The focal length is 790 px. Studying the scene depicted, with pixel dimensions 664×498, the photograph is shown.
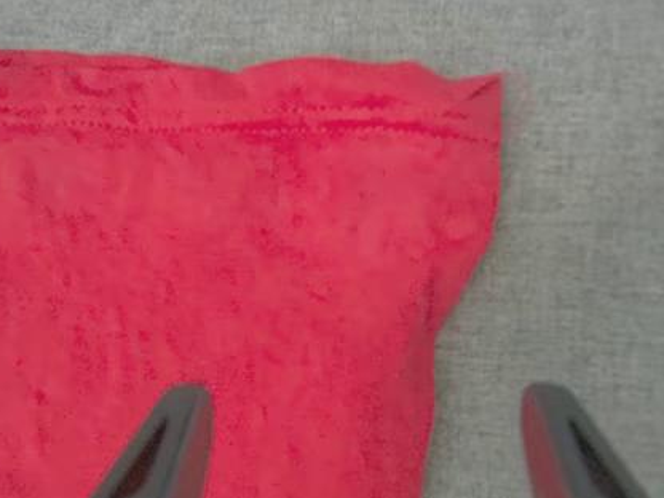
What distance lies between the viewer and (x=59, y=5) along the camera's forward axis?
224 mm

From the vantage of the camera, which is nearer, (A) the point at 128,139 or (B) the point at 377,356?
(B) the point at 377,356

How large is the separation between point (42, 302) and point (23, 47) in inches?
2.84

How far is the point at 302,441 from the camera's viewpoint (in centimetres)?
18.1

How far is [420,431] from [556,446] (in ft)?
0.286

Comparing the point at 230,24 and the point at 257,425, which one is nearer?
the point at 257,425

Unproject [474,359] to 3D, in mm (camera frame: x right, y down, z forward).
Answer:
(34, 26, 181)

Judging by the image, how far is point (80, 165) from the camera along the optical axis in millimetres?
208

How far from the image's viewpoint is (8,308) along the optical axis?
200mm

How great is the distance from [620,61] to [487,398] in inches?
3.54

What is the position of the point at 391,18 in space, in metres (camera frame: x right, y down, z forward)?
(0.015, -0.058, 0.209)

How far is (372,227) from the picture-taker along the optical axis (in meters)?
0.192

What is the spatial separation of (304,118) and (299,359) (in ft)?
0.201

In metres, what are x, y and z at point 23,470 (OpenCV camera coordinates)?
(-0.077, 0.055, 0.188)

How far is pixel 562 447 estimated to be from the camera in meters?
0.092

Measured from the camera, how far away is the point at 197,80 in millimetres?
210

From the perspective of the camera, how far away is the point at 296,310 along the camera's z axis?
0.621 ft

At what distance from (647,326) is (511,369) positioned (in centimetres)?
3.3

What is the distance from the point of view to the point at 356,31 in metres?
0.209

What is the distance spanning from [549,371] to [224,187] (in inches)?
3.62

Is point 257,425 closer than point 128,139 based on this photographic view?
Yes
